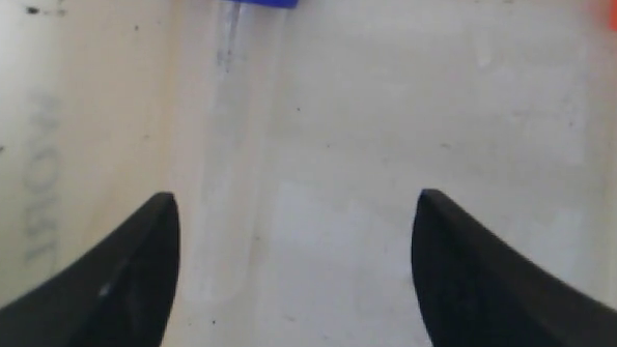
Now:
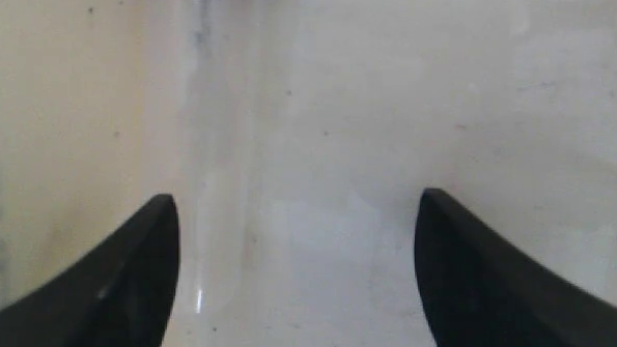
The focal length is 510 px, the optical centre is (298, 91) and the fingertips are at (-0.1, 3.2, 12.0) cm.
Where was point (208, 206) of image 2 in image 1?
[221, 205]
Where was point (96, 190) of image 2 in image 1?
[130, 182]
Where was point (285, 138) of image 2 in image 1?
[291, 147]
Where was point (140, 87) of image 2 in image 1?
[170, 97]
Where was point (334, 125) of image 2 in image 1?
[333, 138]
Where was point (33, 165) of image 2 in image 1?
[86, 155]
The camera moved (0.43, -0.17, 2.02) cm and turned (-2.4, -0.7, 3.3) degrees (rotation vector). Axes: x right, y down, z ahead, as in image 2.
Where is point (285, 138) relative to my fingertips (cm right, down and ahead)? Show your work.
In image 1: (291, 147)
Lens distortion: small
Without the rotation = (291, 147) rotated by (2.4, 0.7, -3.3) degrees = (300, 126)
Shift in x = 300 - 285 = 15 px
Pixels from centre = 300 - 298 = 2 px
Depth = (focal length × move right - pixels from centre × move ahead) / shift = (510 × 0.43 - 2 × 2.02) / 15 = (219.3 - 4.04) / 15 = 215.26 / 15 = 14.4 cm
Right of the camera = (x - centre x) × depth / focal length = (285 - 298) × 14.4 / 510 = -0.4 cm
Down from the camera = (y - centre y) × depth / focal length = (138 - 91) × 14.4 / 510 = 1.3 cm
Offset = (right, down, depth) - fingertips = (-0.4, 1.3, 14.4) - (-0.1, 3.2, 12.0) = (-0.3, -1.9, 2.4) cm
Would the fingertips close on that exact spot? no
